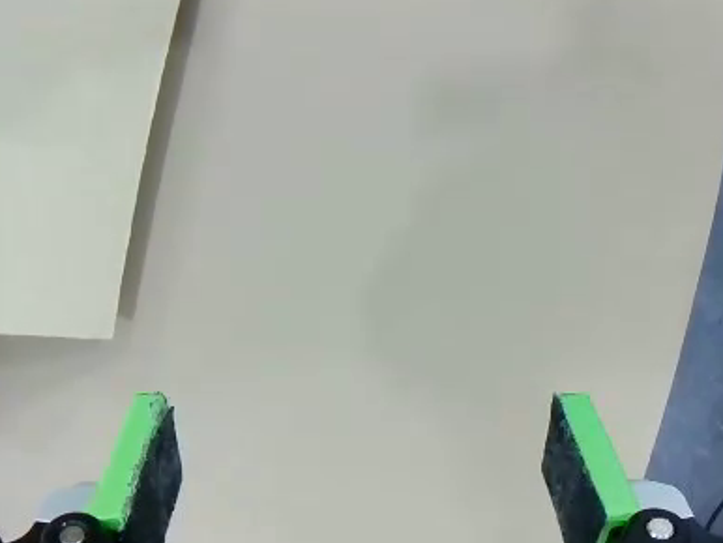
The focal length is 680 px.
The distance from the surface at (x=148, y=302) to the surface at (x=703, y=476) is 1.422 m.
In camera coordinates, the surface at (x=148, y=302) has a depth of 0.378 m.
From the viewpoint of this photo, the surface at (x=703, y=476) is 1.374 m away.
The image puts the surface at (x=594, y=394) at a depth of 0.393 m.
